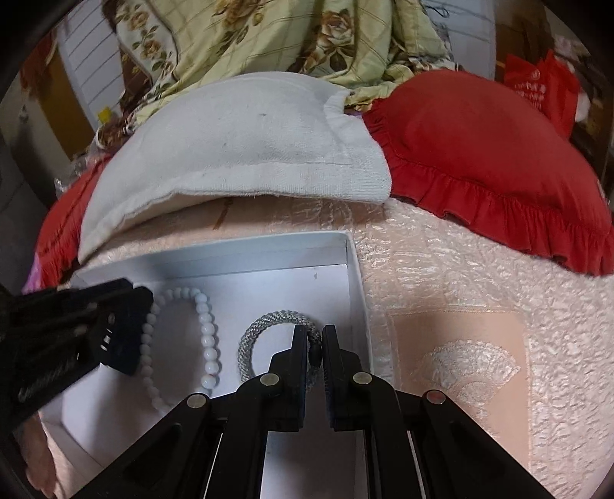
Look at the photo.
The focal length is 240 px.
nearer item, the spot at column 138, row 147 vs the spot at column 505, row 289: The spot at column 505, row 289.
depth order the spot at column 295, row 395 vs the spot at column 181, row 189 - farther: The spot at column 181, row 189.
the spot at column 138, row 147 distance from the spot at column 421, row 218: 28.5 cm.
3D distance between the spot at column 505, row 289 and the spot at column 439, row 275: 5.9 cm.
